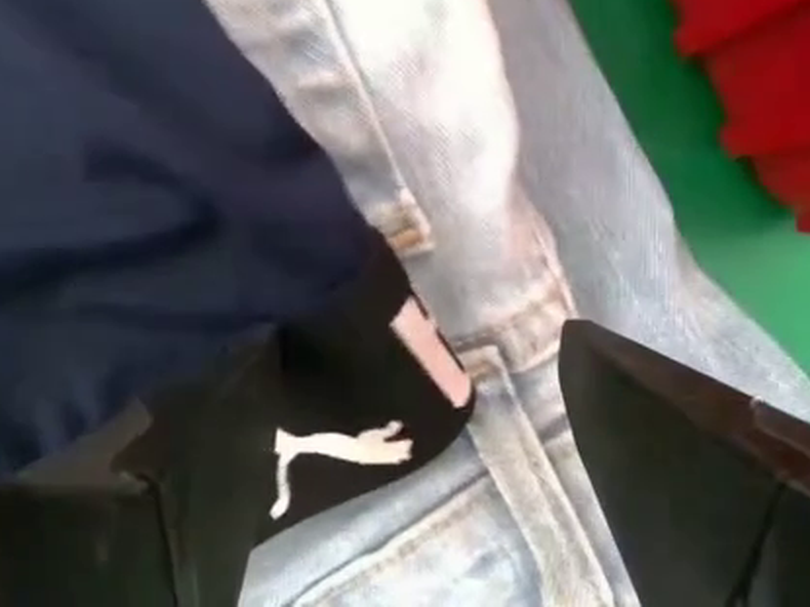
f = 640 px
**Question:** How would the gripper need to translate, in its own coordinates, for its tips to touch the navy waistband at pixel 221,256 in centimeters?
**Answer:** left by 3.7 cm / up by 1.2 cm / forward by 2.1 cm

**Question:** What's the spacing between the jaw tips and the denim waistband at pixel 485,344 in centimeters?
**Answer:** 3.6 cm

